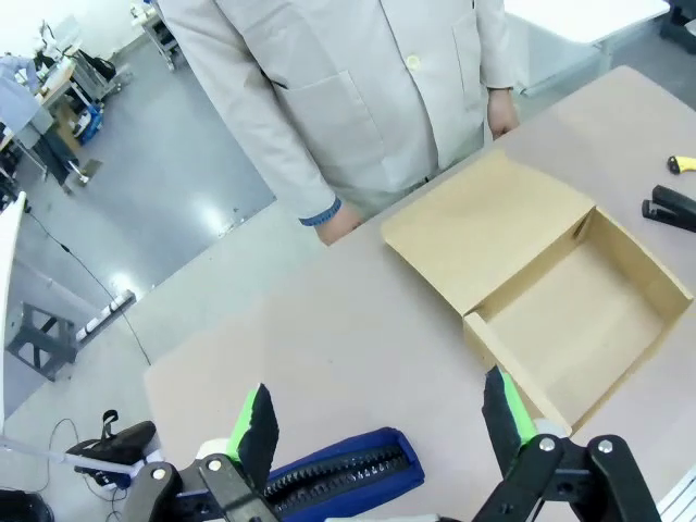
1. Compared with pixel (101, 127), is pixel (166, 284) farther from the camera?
nope
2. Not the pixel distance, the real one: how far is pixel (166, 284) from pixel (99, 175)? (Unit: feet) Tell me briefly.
4.8 feet or so.
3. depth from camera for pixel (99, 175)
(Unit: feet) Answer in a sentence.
Its depth is about 8.2 feet.
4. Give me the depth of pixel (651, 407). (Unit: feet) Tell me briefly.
Roughly 1.2 feet from the viewpoint.
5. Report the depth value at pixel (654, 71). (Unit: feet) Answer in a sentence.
Pixel (654, 71) sits about 5.3 feet away.
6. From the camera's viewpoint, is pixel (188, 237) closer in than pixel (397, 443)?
nope
